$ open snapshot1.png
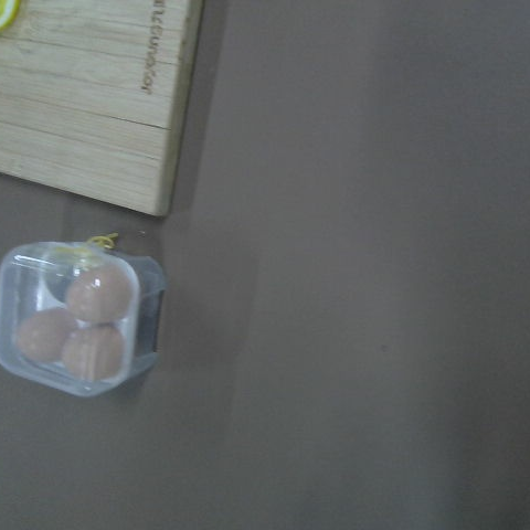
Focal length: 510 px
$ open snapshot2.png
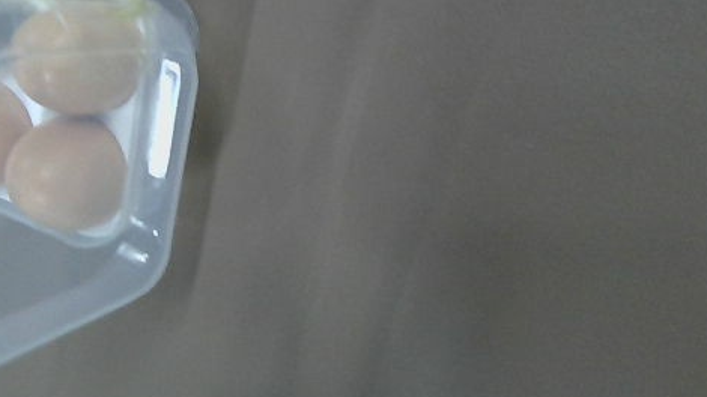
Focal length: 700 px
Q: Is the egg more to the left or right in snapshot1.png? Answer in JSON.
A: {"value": "left"}
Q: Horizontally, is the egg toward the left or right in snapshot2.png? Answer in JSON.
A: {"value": "left"}
